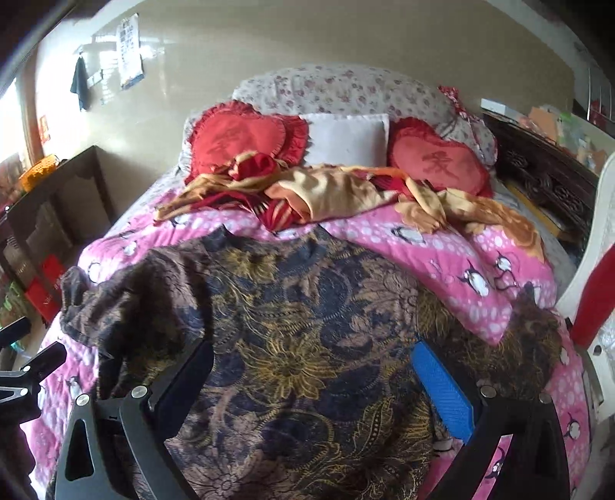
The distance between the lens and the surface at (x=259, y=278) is 27 centimeters.
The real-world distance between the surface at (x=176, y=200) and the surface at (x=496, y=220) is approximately 63 centimeters.
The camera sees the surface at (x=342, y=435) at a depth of 18 centimeters.
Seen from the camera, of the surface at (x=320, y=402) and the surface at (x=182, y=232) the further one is the surface at (x=182, y=232).
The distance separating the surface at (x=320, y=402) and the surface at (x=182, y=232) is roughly 32 centimeters.
